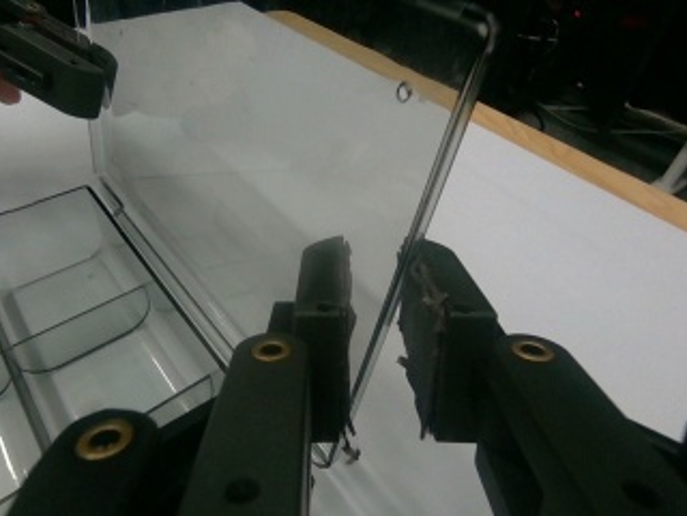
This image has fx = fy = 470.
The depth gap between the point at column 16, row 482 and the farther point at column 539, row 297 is 96 millimeters.
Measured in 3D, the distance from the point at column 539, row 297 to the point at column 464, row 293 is 205 millimeters.
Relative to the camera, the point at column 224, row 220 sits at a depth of 146 millimeters.
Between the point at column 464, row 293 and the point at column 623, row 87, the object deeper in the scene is the point at column 623, row 87.
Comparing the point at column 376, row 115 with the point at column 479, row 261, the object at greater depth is the point at column 479, row 261.
